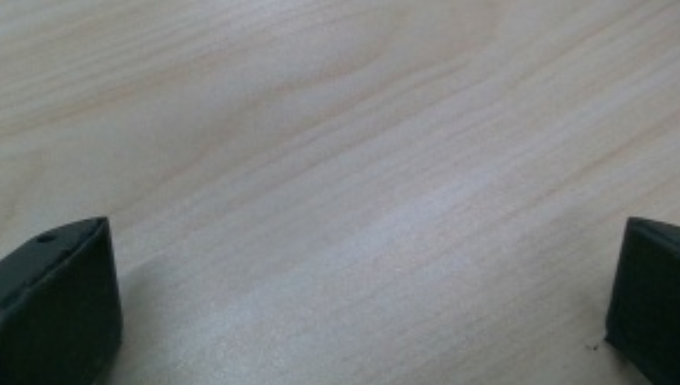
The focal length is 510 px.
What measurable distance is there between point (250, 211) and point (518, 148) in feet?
0.212

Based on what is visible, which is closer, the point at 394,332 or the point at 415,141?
the point at 394,332

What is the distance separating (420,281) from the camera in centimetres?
10.6

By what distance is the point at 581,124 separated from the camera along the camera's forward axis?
12.6cm

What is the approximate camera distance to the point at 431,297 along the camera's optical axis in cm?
10.5

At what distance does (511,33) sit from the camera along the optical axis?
13.9 centimetres

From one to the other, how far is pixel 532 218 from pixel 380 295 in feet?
0.127

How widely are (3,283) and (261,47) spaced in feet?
0.295

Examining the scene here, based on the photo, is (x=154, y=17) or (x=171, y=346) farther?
(x=154, y=17)

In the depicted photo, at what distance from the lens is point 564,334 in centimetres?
10.3

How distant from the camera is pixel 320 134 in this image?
0.122 metres

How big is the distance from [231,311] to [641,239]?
2.91 inches

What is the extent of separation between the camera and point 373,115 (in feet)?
0.410

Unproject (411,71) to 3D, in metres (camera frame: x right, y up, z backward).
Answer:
(0.018, 0.031, -0.132)

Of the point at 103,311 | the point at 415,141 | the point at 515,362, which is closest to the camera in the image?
the point at 103,311

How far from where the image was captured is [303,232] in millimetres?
110

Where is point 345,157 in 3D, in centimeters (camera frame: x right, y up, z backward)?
(0.1, 0.8, -11.9)

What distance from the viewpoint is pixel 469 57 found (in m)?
0.135

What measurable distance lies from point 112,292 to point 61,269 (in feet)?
0.051

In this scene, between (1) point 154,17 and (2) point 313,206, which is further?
(1) point 154,17

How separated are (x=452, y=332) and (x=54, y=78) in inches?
4.49

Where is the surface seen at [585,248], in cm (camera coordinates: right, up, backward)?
(5.3, -1.2, -11.1)

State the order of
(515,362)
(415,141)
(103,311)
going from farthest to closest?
(415,141)
(515,362)
(103,311)
